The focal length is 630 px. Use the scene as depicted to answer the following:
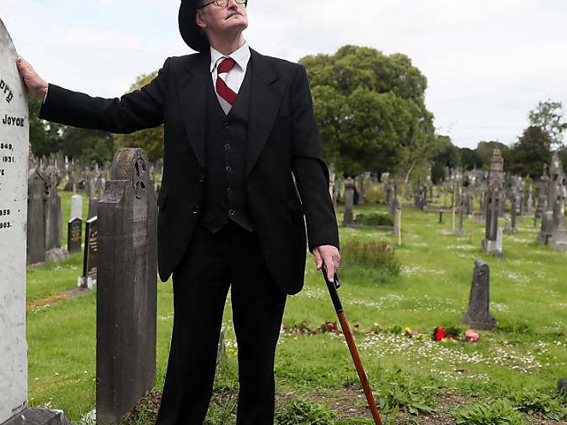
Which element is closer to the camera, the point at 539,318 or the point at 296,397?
the point at 296,397

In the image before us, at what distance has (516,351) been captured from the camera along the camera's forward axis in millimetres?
7421

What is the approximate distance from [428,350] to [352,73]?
2739cm

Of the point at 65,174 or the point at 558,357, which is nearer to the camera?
the point at 558,357

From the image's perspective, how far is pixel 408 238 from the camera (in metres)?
19.8

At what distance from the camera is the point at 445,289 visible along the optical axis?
1144 cm

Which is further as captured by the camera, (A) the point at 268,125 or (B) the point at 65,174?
(B) the point at 65,174

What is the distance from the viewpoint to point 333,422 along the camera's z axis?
3.92 metres

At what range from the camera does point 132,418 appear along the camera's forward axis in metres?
4.09

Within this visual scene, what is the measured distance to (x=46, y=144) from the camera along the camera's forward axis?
209 feet

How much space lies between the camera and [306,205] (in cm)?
299

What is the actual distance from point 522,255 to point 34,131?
170 ft

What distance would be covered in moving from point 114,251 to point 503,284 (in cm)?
960

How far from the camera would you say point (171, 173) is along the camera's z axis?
2.96m

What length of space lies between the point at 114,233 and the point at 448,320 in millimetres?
5878

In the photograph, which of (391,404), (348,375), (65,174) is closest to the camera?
(391,404)

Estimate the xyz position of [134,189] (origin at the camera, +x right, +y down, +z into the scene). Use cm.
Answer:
(-110, -17, 458)

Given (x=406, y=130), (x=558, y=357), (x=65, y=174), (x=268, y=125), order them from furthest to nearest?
(x=65, y=174), (x=406, y=130), (x=558, y=357), (x=268, y=125)

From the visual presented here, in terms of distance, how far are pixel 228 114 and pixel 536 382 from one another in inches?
185

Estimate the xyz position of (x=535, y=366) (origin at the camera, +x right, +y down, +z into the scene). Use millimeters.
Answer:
(2677, 1637, 6771)

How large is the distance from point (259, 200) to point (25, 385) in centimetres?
145

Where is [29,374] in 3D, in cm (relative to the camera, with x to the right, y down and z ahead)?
(-236, 151, 571)

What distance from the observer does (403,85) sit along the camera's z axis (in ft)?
115
